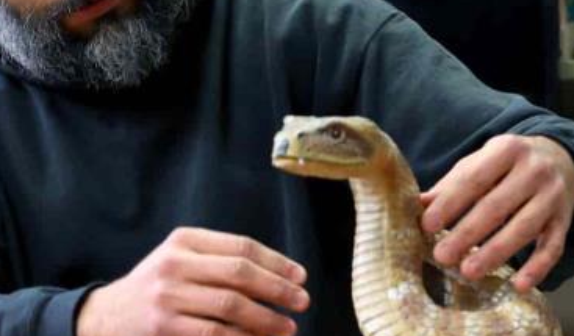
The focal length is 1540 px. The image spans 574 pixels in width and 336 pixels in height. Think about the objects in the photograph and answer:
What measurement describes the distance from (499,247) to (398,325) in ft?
0.42

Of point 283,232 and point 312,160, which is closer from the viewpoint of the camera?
point 312,160

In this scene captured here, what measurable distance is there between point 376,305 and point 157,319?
197mm

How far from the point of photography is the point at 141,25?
1.66 m

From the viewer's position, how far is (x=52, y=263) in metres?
1.71

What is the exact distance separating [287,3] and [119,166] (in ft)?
0.89

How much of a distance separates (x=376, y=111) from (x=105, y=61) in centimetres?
30

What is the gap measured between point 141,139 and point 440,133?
334mm

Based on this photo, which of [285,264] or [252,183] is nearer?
[285,264]

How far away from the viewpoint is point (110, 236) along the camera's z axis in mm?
1695

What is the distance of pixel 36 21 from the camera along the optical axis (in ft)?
5.45

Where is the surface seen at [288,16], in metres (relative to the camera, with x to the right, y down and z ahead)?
(0.00, -0.17, 1.75)

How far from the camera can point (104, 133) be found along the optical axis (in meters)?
1.72

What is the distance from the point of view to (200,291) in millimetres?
1130

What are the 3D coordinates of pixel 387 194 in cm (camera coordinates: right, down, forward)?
(7, 2, 109)

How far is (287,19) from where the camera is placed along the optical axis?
1.74m

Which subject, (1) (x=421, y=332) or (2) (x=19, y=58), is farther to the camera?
(2) (x=19, y=58)

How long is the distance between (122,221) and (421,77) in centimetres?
36

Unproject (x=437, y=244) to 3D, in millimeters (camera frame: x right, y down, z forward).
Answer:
(110, 56, 1131)

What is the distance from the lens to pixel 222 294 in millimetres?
1116

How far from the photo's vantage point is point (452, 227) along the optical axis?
115cm
